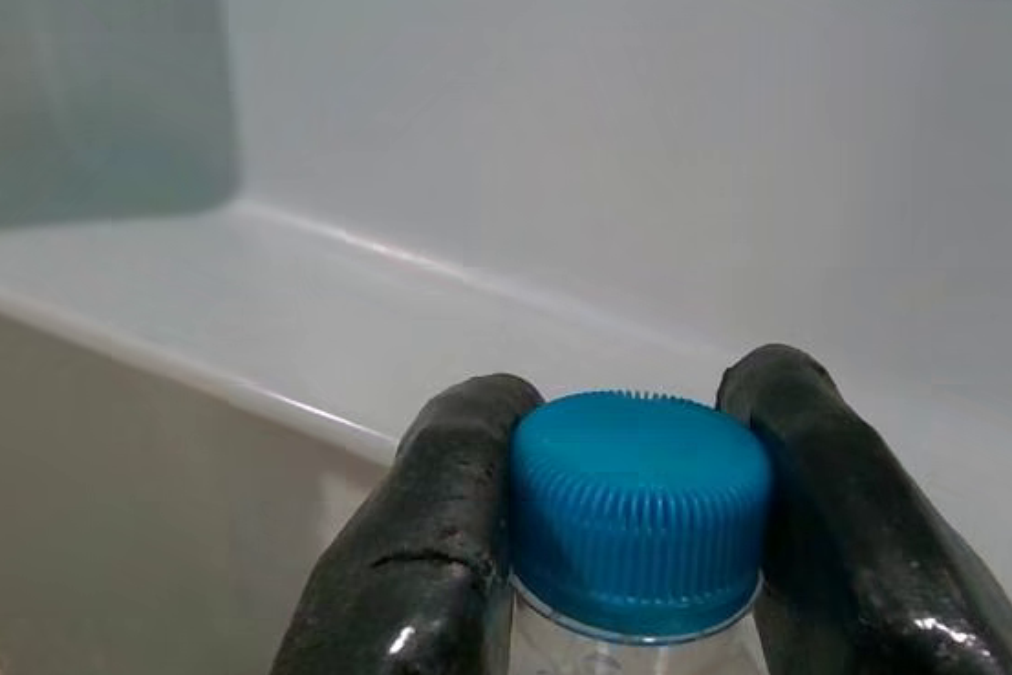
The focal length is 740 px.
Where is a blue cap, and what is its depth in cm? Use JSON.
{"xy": [643, 492], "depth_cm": 7.1}
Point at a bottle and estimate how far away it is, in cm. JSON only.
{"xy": [602, 511], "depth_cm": 7.0}
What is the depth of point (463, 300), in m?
0.186
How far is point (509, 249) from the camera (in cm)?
18.5
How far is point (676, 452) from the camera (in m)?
0.078
